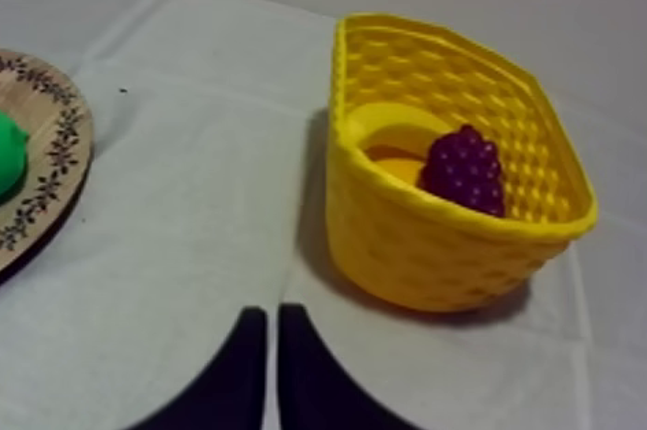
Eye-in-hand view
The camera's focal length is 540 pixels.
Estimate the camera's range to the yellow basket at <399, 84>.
44.0 cm

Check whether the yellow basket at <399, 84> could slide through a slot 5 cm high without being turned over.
no

